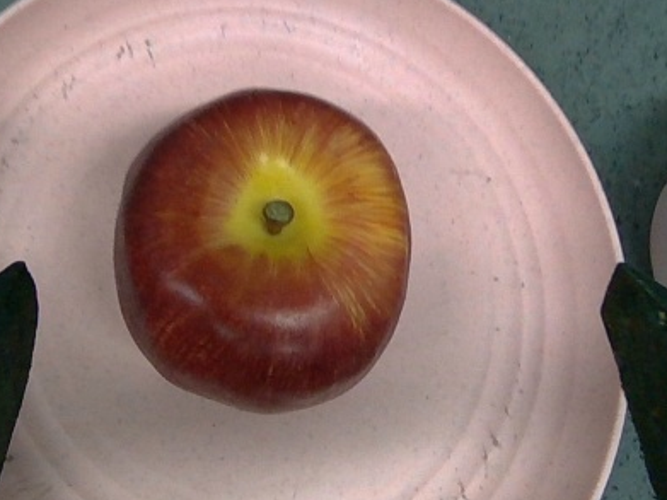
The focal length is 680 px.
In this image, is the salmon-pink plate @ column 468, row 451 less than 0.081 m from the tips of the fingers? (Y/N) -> N.
